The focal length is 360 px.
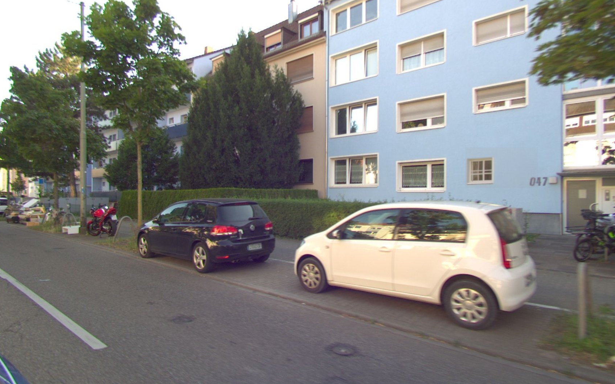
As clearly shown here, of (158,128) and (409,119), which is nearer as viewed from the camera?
(158,128)

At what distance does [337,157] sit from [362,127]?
84.3 inches

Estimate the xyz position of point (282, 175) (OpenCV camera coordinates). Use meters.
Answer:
(-1.36, -0.85, 19.26)

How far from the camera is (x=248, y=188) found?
16.6 m

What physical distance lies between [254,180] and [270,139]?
7.20 feet

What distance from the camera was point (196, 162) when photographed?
1830 cm

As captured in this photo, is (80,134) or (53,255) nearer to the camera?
(53,255)

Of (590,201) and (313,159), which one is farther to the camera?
(313,159)

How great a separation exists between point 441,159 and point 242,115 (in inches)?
393

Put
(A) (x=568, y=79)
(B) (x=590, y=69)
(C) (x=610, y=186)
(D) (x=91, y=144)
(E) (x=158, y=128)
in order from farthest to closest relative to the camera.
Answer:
(D) (x=91, y=144) → (C) (x=610, y=186) → (E) (x=158, y=128) → (A) (x=568, y=79) → (B) (x=590, y=69)

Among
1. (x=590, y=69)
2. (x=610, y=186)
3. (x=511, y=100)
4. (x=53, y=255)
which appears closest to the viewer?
(x=590, y=69)

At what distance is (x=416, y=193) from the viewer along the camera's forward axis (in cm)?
1679

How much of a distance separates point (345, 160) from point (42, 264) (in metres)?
14.7

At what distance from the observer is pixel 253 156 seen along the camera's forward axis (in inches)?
720

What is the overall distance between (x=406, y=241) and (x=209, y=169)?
14465mm

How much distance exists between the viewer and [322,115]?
20.6 m

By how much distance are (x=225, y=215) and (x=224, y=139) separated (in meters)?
11.0

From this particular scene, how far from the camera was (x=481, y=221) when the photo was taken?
4354mm

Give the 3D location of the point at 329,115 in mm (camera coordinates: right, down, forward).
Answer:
(1237, -4131, 20024)

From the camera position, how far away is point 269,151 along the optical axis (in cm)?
1819

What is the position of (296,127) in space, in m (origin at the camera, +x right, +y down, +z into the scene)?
(-0.64, -3.53, 20.45)

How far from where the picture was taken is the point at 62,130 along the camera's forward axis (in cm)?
1551

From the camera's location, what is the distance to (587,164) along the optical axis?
13166 mm
